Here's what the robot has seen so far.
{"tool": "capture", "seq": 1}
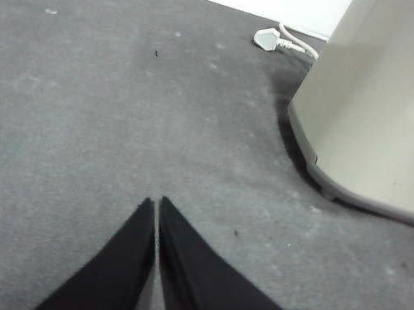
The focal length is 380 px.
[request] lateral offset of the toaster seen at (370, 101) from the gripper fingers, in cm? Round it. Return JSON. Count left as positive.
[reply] {"left_cm": -16}
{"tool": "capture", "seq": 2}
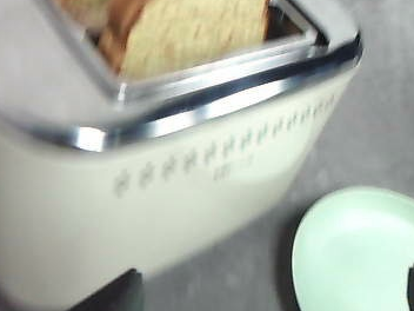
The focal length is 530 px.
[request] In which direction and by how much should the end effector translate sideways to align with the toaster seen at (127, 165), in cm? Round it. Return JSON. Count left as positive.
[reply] {"left_cm": 7}
